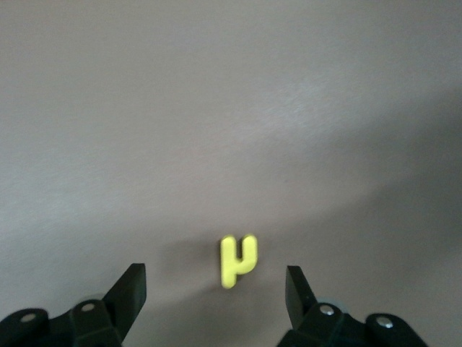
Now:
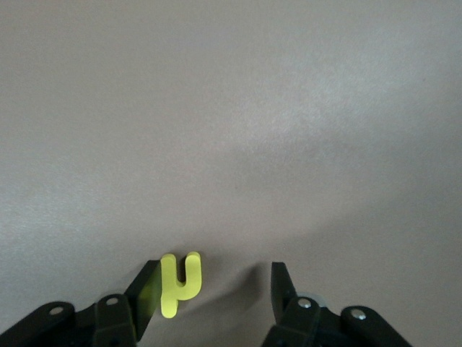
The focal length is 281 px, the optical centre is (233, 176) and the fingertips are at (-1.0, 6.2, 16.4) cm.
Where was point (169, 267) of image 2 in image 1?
[228, 246]
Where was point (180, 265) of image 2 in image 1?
[238, 245]
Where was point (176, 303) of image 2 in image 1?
[235, 277]
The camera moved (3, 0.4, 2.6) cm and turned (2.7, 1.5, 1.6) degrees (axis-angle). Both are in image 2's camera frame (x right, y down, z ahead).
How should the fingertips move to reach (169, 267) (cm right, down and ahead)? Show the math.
Match in image 1: (228, 246)
Lens distortion: small
Corrected for the turn = (228, 246) rotated by (-2.7, -1.5, -1.6) degrees = (223, 261)
Disparity in x = 223 − 169 = 54 px
Pixels from centre = 223 − 233 = -10 px
Depth = (focal length × move right − pixels from centre × move ahead) ÷ disparity = (281 × 3 − (-10) × 2.6) ÷ 54 = (843 − (-26)) ÷ 54 = 869 ÷ 54 = 16.1 cm
Right of the camera = (x − centre x) × depth ÷ focal length = (169 − 233) × 16.1 ÷ 281 = -3.7 cm
Down from the camera = (y − centre y) × depth ÷ focal length = (267 − 176) × 16.1 ÷ 281 = 5.2 cm
From the fingertips = (right, down, depth) − fingertips = (-3.7, 5.2, 16.1) − (-1.0, 6.2, 16.4) = (-2.7, -1.0, -0.3) cm
Between the fingers? maybe
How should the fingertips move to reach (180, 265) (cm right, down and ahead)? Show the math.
Match in image 1: (238, 245)
Lens distortion: small
Corrected for the turn = (238, 245) rotated by (-2.7, -1.5, -1.6) degrees = (233, 259)
Disparity in x = 233 − 180 = 53 px
Pixels from centre = 233 − 233 = 0 px
Depth = (focal length × move right − pixels from centre × move ahead) ÷ disparity = (281 × 3 − 0 × 2.6) ÷ 53 = (843 − 0) ÷ 53 = 843 ÷ 53 = 15.9 cm
Right of the camera = (x − centre x) × depth ÷ focal length = (180 − 233) × 15.9 ÷ 281 = -3.0 cm
Down from the camera = (y − centre y) × depth ÷ focal length = (265 − 176) × 15.9 ÷ 281 = 5.0 cm
From the fingertips = (right, down, depth) − fingertips = (-3.0, 5.0, 15.9) − (-1.0, 6.2, 16.4) = (-2.0, -1.2, -0.5) cm
Between the fingers? maybe
